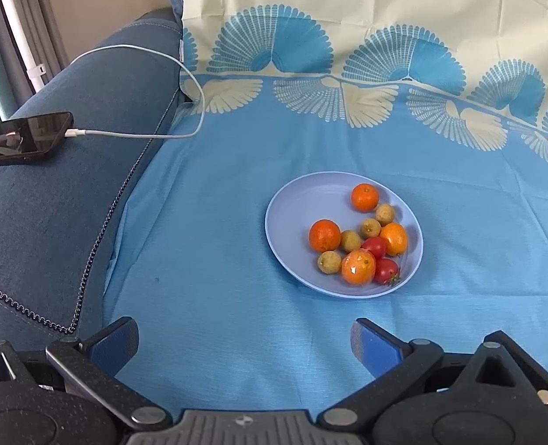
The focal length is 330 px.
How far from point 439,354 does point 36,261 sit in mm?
299

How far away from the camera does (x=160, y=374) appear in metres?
0.28

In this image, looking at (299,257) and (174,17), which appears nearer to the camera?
(299,257)

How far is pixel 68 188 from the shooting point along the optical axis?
11.13 inches

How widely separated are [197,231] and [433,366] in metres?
0.35

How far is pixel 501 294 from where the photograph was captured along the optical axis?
33.7cm

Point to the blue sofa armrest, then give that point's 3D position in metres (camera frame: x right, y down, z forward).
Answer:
(28, 229), at (-0.218, 0.003, 0.232)

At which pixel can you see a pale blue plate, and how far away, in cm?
[300,208], 41.4 cm

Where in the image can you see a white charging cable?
(180, 62)

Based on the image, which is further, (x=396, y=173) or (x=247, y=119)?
(x=247, y=119)

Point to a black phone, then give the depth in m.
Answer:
[12,140], 0.256 m

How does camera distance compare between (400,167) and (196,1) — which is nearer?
(400,167)

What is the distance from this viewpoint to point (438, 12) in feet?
1.69

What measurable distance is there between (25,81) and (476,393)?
3.127 ft

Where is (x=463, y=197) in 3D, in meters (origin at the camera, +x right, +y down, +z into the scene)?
(0.300, -0.043, 0.452)

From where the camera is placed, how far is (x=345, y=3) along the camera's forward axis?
1.757 ft

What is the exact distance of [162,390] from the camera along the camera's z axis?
26.7 cm

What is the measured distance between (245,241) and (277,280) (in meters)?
0.07

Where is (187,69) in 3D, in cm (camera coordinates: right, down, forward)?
(-16.8, -31.1, 58.8)

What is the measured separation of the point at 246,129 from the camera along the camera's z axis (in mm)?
540

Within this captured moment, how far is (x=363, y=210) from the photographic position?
413 millimetres
